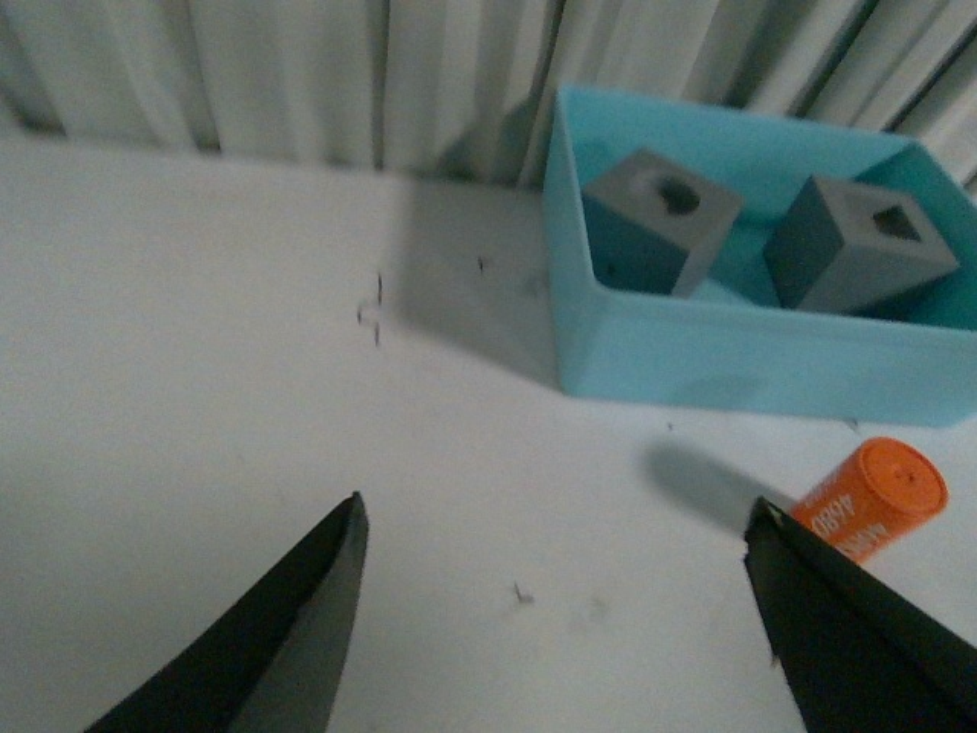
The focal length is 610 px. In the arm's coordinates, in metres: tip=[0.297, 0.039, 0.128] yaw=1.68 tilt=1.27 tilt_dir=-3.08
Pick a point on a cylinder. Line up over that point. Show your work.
Cylinder: at (864, 498)
Spot straight below the gripper: below the picture
Gap right in the picture ≈ 0.202 m
Gap up in the picture ≈ 0.105 m
Picture right, in the arm's axes = (cos(yaw), sin(yaw)) = (cos(1.68), sin(1.68)) = (-0.109, 0.994)
Picture up, in the arm's axes = (-sin(yaw), cos(yaw)) = (-0.994, -0.109)
Move = gap right × picture right + gap up × picture up = 0.202 × (-0.109, 0.994) + 0.105 × (-0.994, -0.109) = (-0.126, 0.189) m
New position = tip + move = (0.297, 0.039) + (-0.126, 0.189) = (0.171, 0.228) m
Distance to move = √((-0.126)² + 0.189²) = 0.227 m
Lined up before the move (within 0.02 m)? 0.227 ≥ 0.02, so no
